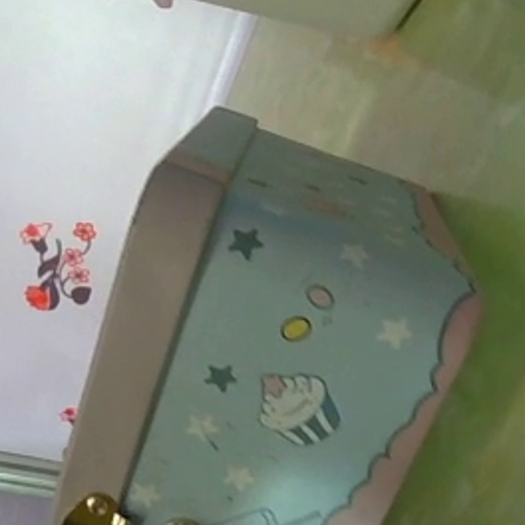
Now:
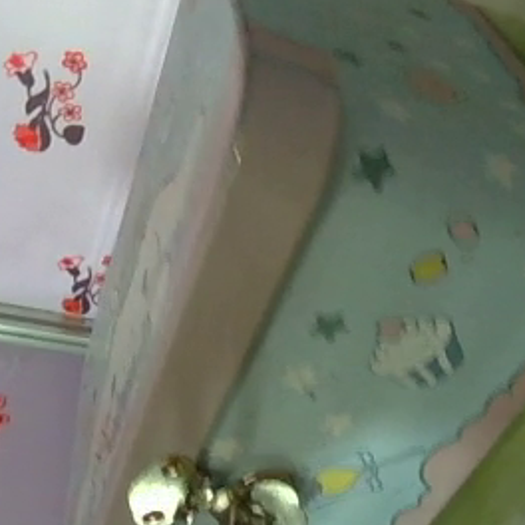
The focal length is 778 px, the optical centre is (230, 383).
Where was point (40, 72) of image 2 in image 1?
[53, 240]
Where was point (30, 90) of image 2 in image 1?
[43, 256]
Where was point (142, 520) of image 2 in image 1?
moved
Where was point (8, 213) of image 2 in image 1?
[16, 366]
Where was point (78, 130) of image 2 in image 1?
[85, 291]
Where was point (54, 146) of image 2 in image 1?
[62, 305]
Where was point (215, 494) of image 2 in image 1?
moved
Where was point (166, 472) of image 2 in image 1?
moved
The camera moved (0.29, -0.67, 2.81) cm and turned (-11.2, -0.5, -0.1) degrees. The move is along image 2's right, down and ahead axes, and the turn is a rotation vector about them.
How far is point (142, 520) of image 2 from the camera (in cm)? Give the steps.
In image 1: it moved, so can't triangulate
Depth by eye ≈ 16.5 cm
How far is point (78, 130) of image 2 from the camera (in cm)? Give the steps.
In image 1: (85, 291)
Lens distortion: small
Corrected for the turn = (85, 291) rotated by (11.2, 0.5, 0.1) degrees = (86, 131)
Parallax in x = 86 − 78 = 8 px, too small to triangulate
Depth by eye ≈ 69.8 cm
